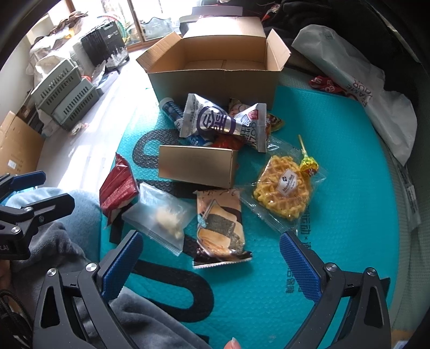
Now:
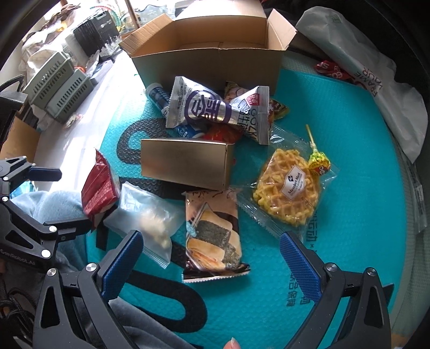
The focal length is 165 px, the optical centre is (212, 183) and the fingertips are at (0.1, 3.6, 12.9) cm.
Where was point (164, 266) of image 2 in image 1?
[177, 254]
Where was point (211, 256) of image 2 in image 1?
[219, 244]
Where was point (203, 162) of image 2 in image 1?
[213, 165]
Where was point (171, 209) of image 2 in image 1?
[184, 205]
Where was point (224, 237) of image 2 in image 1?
[229, 228]
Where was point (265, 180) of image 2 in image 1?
[264, 181]
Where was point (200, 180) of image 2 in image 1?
[210, 180]
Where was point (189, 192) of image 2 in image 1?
[200, 190]
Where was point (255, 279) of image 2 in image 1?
[256, 266]
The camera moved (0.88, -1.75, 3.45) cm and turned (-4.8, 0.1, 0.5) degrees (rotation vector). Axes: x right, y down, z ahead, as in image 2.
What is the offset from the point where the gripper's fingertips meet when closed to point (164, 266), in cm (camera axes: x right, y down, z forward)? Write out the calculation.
In image 1: (177, 254)
Lens distortion: too large to triangulate
Depth by eye ≈ 14.9 cm
Right of the camera ≈ -4.9 cm
Down from the camera ≈ 8.5 cm
Offset = (right, down, depth) - fingertips = (-4.9, 8.5, 14.9) - (0.1, 3.6, 12.9) = (-5.0, 4.9, 2.0) cm
Between the fingers? no
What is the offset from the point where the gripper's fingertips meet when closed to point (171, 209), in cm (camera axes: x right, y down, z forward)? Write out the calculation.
In image 1: (184, 205)
Lens distortion: small
Corrected for the turn = (184, 205) rotated by (4.8, -0.1, -0.5) degrees = (184, 191)
Parallax in y = 191 - 209 = -18 px
Pixels from centre = 191 - 183 = 8 px
Depth = (focal length · move down - pixels from centre · move ahead) / parallax = (165 · (-1.75) - 8 · 3.45) / (-18) = (-288.75 - 27.6) / (-18) = -316.35 / (-18) = 17.6 cm
Right of the camera ≈ -4.5 cm
Down from the camera ≈ 2.9 cm
Offset = (right, down, depth) - fingertips = (-4.5, 2.9, 17.6) - (0.1, 3.6, 12.9) = (-4.6, -0.7, 4.7) cm
Between the fingers? no
